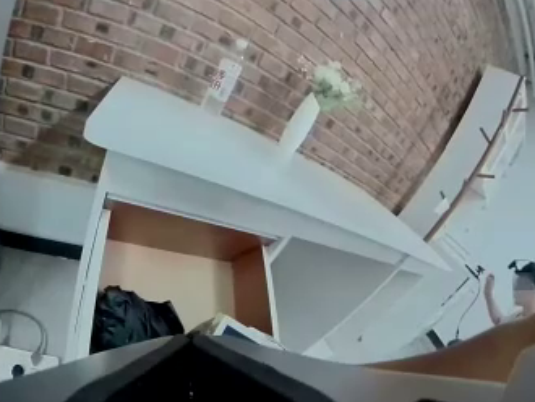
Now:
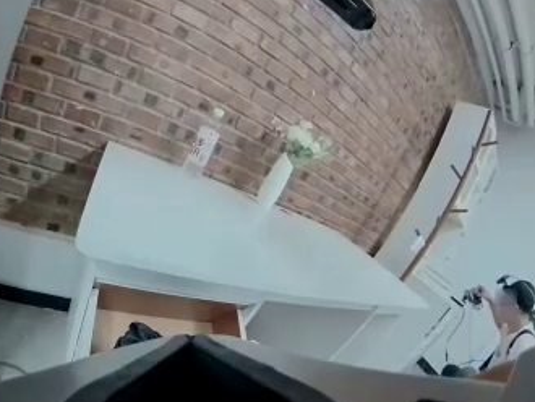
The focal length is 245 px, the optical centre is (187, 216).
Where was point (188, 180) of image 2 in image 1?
[208, 118]
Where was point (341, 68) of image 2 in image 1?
[370, 12]
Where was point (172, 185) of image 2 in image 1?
[191, 115]
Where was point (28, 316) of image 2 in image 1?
[40, 264]
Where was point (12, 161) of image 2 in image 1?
[20, 101]
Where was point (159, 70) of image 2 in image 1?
[177, 1]
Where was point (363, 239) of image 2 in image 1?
[386, 199]
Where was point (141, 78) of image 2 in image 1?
[158, 9]
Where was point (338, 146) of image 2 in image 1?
[365, 95]
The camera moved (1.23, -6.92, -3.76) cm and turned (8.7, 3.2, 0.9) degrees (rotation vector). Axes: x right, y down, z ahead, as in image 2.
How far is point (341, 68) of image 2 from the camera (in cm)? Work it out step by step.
Same point in image 1: (370, 12)
Lens distortion: too large to triangulate
Depth ~ 82.3 cm
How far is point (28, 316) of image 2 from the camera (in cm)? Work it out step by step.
Same point in image 1: (40, 264)
Lens distortion: too large to triangulate
Depth ~ 82.5 cm
